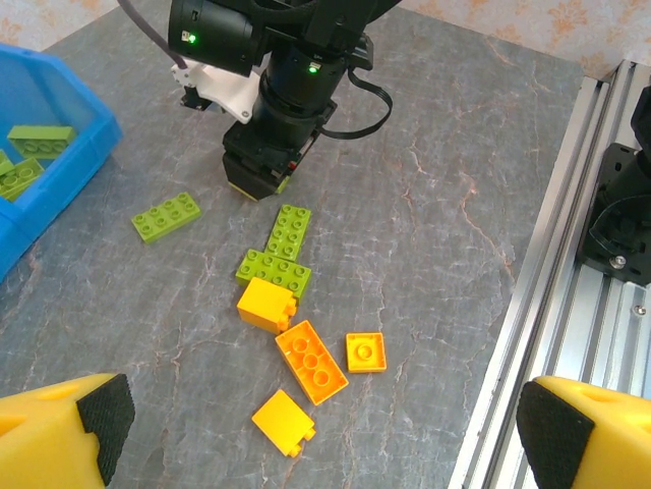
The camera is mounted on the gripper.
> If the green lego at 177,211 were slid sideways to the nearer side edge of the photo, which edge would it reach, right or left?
Left.
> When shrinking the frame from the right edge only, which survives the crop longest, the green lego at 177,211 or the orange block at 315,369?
The green lego.
